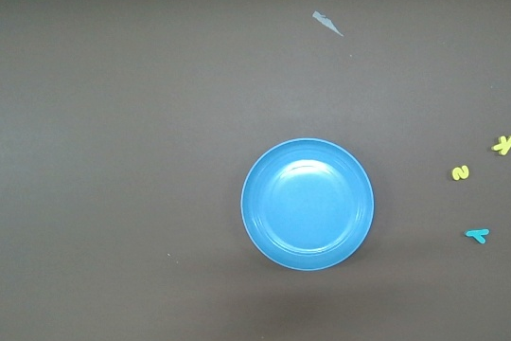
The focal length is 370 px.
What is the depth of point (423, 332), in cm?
58.8
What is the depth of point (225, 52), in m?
0.545
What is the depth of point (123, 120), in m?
0.560
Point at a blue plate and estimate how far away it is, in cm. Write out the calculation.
Position in the image: (308, 205)
Endpoints: (240, 204), (374, 204)
Apparent span = 374 - 240 = 134 px
True span ≈ 19.8 cm
Distance = focal length × true span / apparent span = 370 × 19.8 / 134 = 54.7 cm
